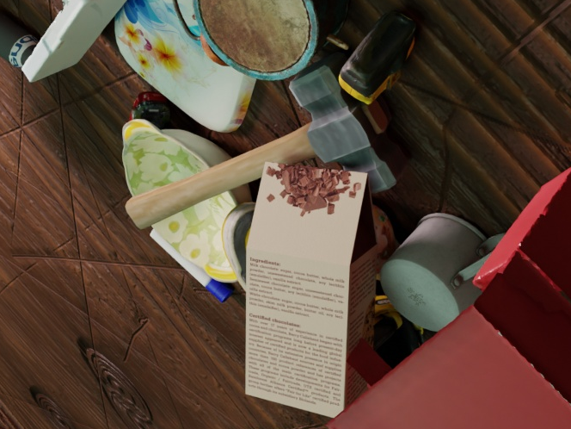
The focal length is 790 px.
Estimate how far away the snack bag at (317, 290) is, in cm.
69.2
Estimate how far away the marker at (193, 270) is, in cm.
105.0
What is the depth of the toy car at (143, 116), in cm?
90.8
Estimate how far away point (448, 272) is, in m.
0.648
